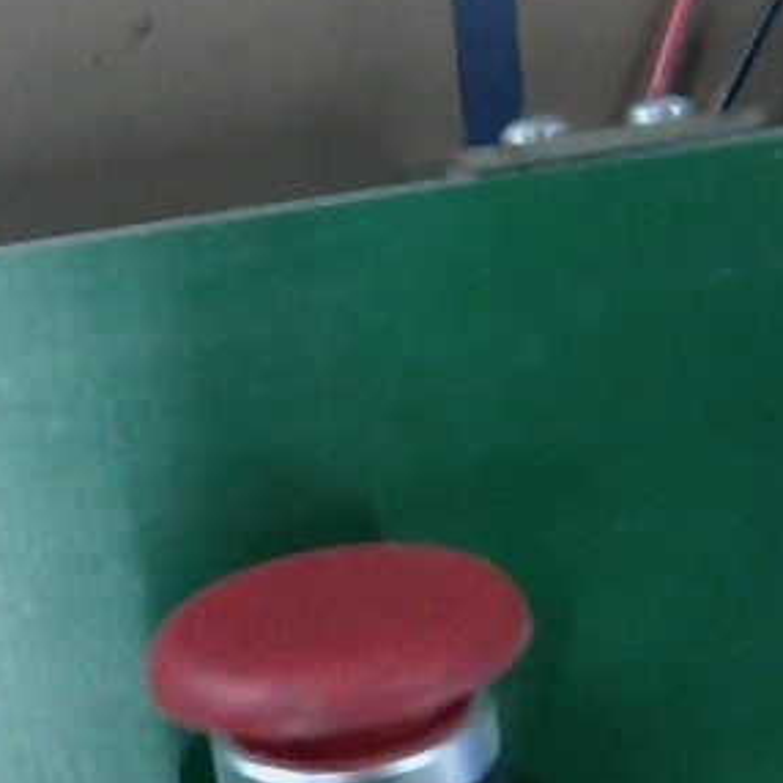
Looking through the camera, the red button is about 12.9 cm away.
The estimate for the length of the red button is 4.1 cm.
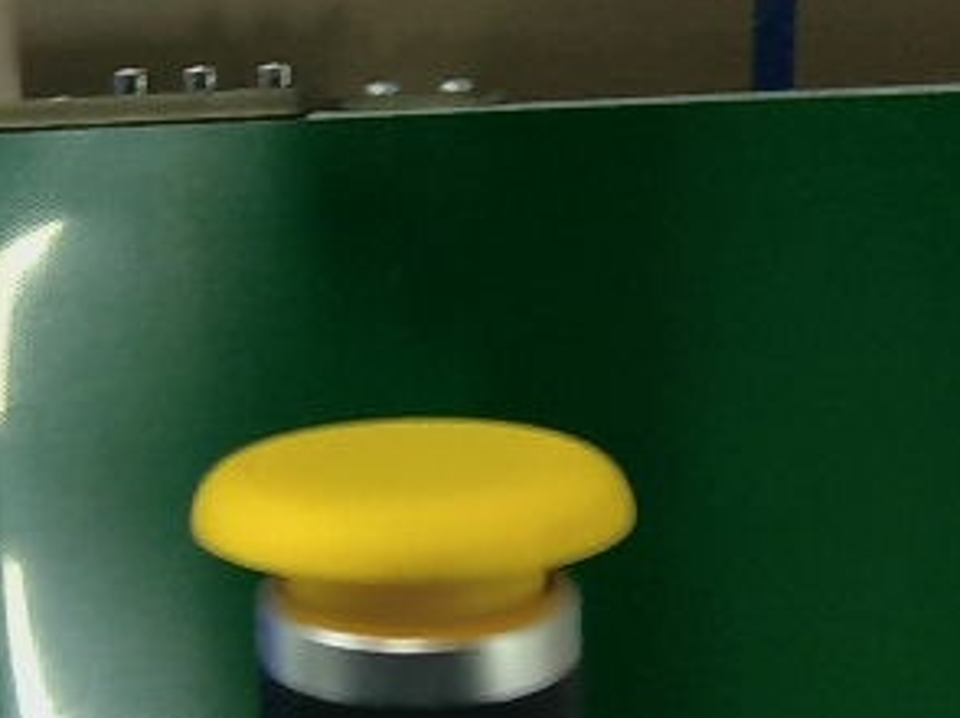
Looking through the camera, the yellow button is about 13.5 cm away.
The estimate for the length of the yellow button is 4.2 cm.
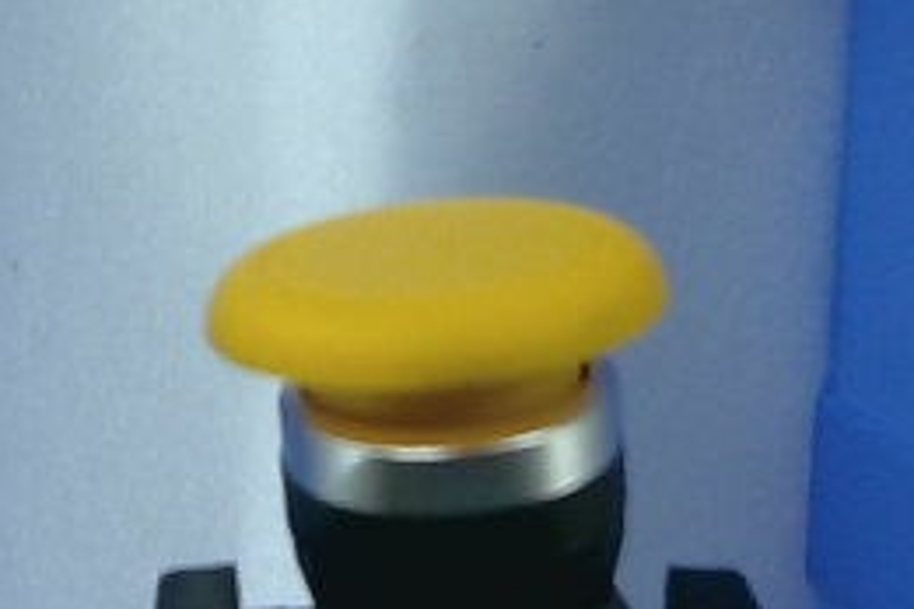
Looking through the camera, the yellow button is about 14.5 cm away.
